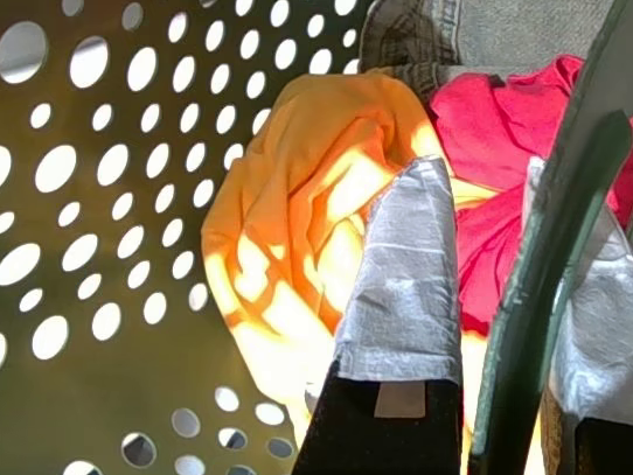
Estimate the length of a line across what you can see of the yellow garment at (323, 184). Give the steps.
Physical size: about 14.4 cm
Edges: (241, 352), (379, 72)
Size in pixels = sqrt((379 - 241)^2 + (352 - 72)^2) = 312 px
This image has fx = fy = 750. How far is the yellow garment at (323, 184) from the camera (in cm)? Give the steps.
Depth = focal length * physical size / size in pixels = 750 * 14.4 / 312 = 34.6 cm
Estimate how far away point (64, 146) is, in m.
0.23
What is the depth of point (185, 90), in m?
0.28
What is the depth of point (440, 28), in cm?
41.0
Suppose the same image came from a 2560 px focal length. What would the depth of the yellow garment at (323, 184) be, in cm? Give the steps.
Depth = focal length * physical size / size in pixels = 2560 * 14.4 / 312 = 118.2 cm
